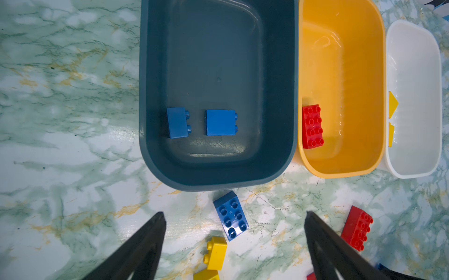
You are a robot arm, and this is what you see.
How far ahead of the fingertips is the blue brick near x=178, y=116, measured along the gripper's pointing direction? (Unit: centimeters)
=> 10.5 centimeters ahead.
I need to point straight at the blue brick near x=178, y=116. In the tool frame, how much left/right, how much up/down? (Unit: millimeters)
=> To center the blue brick near x=178, y=116 on the tool axis, the gripper moves 59 millimeters to the left and 22 millimeters up.
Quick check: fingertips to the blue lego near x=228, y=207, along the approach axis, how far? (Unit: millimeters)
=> Close to 83 millimeters.
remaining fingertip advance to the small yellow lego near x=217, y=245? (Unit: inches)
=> It's 2.4 inches.
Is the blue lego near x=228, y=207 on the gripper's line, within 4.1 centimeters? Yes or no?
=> no
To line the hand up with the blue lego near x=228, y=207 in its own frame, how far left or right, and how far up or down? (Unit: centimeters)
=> Aligning the claw with the blue lego near x=228, y=207 in the tool frame takes 0.4 centimeters to the left and 9.3 centimeters down.
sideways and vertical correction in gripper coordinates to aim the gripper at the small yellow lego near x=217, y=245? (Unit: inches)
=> The in-plane displacement from the gripper axis to the small yellow lego near x=217, y=245 amounts to 0.8 inches to the left and 5.2 inches down.
